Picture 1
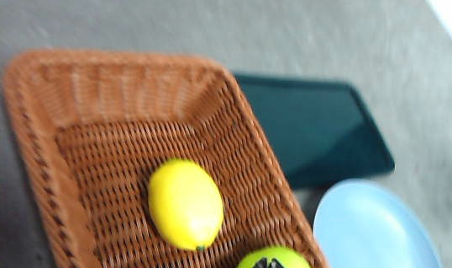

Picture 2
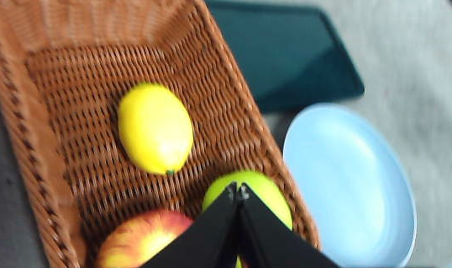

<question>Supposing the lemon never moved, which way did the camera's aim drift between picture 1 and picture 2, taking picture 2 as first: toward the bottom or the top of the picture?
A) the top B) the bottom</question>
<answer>A)</answer>
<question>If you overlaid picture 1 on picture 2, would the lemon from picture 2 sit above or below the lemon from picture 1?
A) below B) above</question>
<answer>B)</answer>
